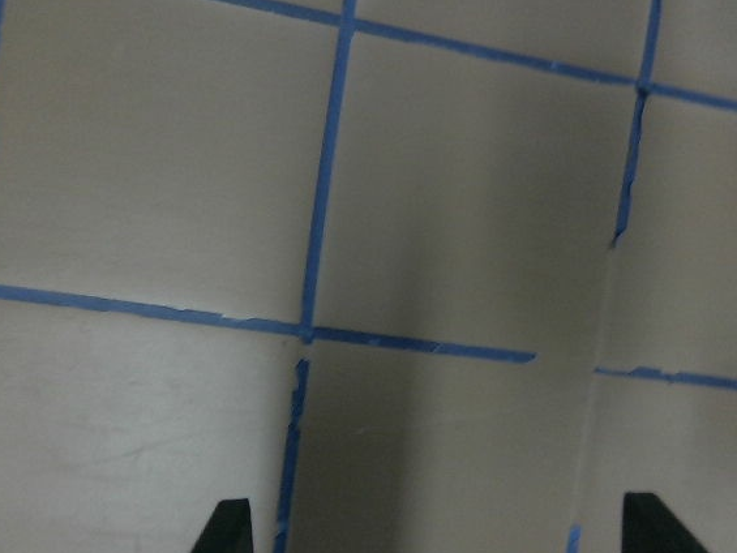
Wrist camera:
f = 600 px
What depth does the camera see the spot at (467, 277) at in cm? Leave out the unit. 48.0
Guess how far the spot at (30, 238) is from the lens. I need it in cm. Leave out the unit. 44.1
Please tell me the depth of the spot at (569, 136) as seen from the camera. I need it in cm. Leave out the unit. 48.7
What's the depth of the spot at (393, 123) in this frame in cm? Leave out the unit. 47.0
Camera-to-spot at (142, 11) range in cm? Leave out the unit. 44.6
